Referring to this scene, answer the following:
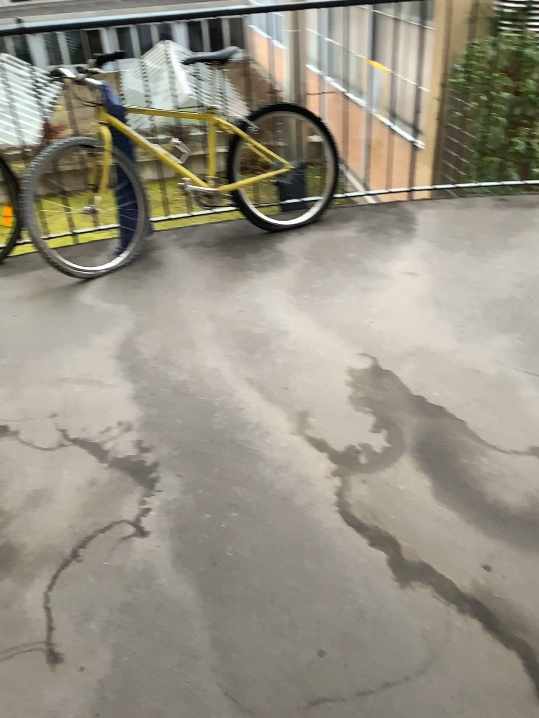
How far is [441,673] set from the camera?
130 centimetres

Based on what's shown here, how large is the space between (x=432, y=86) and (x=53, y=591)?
2.92m

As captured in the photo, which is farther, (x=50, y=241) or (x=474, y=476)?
(x=50, y=241)

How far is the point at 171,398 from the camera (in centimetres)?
212

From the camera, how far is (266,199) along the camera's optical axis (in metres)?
3.15

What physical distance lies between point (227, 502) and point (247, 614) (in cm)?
35

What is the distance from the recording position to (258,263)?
2916 mm

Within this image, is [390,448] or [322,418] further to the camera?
[322,418]

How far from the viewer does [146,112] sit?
285 cm

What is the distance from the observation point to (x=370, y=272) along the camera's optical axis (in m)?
2.79

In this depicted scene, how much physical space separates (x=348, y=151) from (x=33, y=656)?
9.00 ft

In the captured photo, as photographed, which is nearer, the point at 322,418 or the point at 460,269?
the point at 322,418

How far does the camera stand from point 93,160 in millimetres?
2723

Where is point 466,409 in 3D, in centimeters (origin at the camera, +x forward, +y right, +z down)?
(198, 66, 19)

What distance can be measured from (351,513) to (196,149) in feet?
6.67

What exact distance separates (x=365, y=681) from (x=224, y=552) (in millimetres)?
468

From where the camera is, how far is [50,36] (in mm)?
2697

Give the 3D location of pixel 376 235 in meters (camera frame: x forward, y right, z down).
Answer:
(3.10, 0.56, -0.60)

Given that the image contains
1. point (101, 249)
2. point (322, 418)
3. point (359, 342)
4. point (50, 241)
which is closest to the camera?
point (322, 418)

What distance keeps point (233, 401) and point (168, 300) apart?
0.80m

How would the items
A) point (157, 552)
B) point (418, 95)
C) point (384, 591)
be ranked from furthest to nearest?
point (418, 95), point (157, 552), point (384, 591)

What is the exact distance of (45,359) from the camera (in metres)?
2.35

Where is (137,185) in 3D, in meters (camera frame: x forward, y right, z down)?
(2.95, -0.65, -0.82)
